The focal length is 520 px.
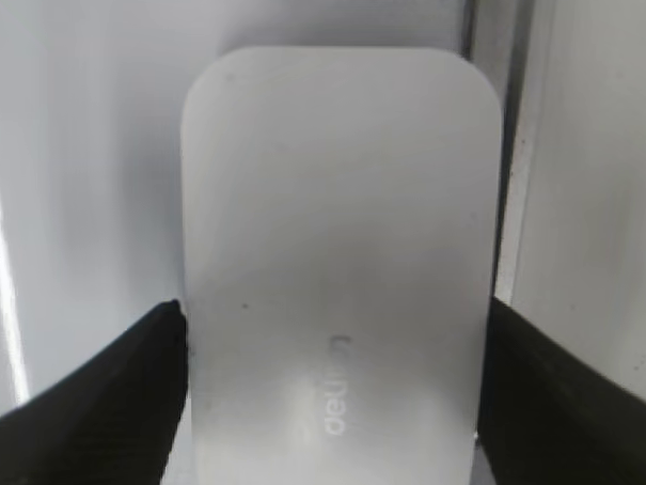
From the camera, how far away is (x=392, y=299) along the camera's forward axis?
105mm

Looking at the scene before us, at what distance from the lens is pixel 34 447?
2.66 inches

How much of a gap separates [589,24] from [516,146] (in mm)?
34

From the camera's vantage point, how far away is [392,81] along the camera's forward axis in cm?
9.8

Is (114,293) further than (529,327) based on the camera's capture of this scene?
Yes

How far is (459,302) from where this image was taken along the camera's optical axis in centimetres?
10.6

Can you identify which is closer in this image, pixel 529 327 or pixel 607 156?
pixel 529 327

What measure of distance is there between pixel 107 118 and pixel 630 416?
0.126 meters

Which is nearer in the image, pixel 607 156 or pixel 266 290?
pixel 266 290

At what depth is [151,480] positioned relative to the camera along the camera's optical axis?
10.0 centimetres

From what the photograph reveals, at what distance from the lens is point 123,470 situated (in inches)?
3.42

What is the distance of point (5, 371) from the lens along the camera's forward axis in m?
0.156

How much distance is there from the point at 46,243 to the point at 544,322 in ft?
0.458

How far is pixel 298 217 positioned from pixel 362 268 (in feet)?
0.053

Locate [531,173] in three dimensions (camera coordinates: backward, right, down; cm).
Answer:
(-13.8, 5.5, -1.8)

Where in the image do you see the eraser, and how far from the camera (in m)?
(333, 278), 0.104 m

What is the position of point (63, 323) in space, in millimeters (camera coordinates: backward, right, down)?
(-150, -73, 23)

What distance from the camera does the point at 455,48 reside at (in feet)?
0.387
